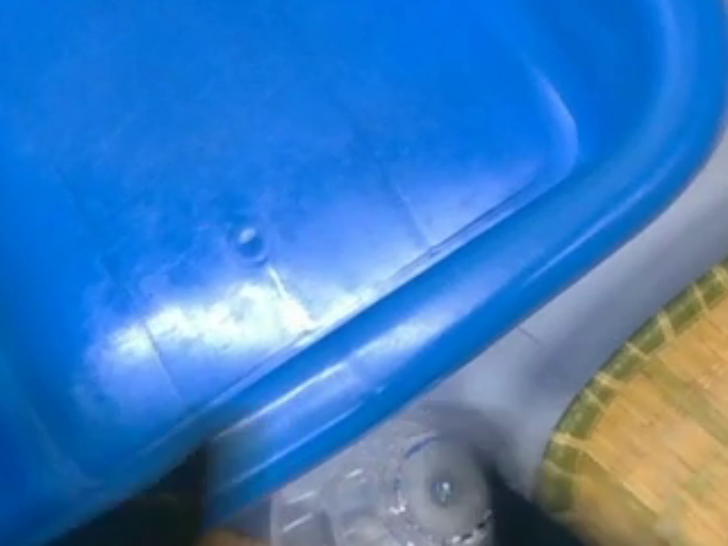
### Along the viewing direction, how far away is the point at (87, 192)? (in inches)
17.3 in

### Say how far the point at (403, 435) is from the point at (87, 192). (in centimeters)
19.6 cm

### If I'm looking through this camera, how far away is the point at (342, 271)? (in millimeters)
393 mm

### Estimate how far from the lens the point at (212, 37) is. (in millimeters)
423 mm

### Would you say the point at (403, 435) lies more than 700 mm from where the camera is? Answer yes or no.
no

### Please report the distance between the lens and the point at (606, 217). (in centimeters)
21.9 cm

